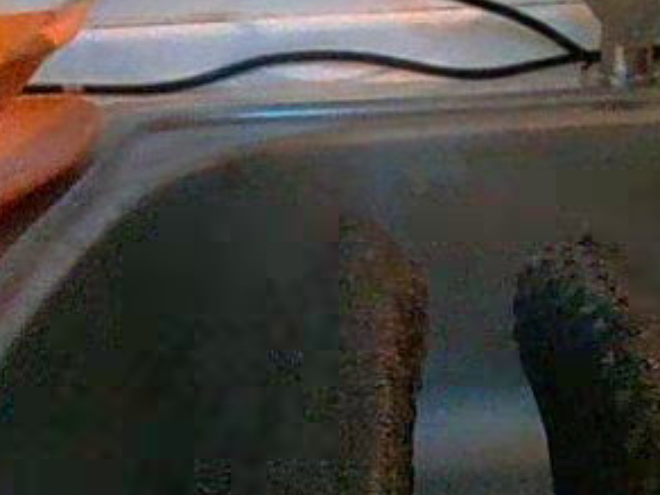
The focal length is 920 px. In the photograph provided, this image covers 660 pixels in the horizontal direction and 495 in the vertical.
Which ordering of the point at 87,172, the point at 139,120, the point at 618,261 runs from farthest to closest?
the point at 139,120, the point at 87,172, the point at 618,261

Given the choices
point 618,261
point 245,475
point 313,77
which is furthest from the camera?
point 313,77

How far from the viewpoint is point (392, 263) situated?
0.311 feet

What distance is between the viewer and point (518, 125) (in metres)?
0.42

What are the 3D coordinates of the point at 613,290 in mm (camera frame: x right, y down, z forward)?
(27, 4, 86)

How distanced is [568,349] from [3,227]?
0.897 ft

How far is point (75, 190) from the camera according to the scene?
35.8 cm

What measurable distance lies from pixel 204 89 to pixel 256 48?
0.04 meters

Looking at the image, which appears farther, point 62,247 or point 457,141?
point 457,141

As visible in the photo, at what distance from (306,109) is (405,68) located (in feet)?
0.25

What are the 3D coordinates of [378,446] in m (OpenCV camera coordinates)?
(0.004, 0.014, 0.067)

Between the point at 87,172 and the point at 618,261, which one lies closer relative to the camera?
the point at 618,261

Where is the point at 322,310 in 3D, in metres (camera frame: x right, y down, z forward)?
(-0.001, 0.006, 0.084)

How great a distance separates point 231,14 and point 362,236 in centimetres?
42.7

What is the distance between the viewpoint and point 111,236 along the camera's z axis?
1.094ft

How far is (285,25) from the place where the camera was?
0.50 metres

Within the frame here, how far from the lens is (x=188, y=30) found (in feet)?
1.64

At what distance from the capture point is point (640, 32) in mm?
410

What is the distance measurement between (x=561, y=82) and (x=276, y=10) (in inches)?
6.34

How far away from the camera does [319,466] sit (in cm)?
6.5

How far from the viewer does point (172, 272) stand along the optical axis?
0.37 m

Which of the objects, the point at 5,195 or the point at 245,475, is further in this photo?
the point at 5,195

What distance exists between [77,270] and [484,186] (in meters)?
0.20
